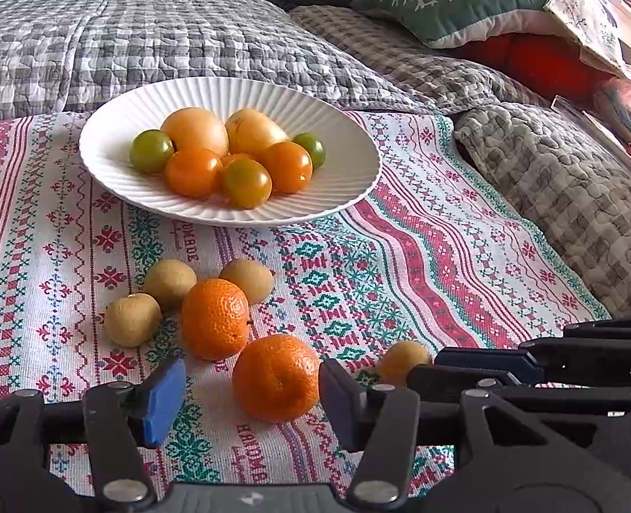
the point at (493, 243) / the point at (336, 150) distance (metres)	0.14
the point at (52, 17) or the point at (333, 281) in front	point at (333, 281)
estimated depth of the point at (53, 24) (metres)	0.34
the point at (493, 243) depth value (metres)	0.30
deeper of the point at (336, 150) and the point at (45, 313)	point at (336, 150)
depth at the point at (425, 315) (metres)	0.24
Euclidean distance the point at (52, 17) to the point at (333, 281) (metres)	0.48
